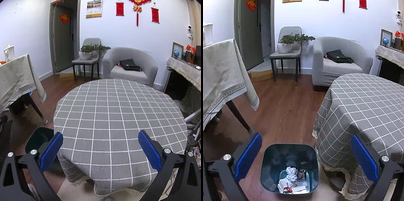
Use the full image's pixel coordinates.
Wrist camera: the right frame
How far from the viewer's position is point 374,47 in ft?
4.71

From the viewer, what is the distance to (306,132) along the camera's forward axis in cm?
86.4

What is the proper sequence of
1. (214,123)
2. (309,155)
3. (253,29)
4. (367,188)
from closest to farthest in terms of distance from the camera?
(367,188), (309,155), (214,123), (253,29)

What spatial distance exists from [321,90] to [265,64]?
1.76m

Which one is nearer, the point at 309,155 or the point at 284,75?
the point at 309,155

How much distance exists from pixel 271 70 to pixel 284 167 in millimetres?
1562

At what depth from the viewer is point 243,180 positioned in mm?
499

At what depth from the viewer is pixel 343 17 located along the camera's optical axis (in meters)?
1.28

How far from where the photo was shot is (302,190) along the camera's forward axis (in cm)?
44.9

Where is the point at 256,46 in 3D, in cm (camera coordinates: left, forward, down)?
(116.0, 235.8, -134.5)

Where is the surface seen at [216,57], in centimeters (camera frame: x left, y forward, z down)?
(36.2, 33.2, -18.1)

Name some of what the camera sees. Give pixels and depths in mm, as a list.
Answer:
- trash bin (270, 164): 455 mm

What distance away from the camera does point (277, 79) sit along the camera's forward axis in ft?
5.70

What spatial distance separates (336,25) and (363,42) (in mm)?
513

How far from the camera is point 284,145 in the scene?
1.497 feet

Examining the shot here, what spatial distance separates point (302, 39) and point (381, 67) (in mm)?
1245

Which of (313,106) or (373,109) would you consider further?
(313,106)

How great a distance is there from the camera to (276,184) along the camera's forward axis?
48.9cm
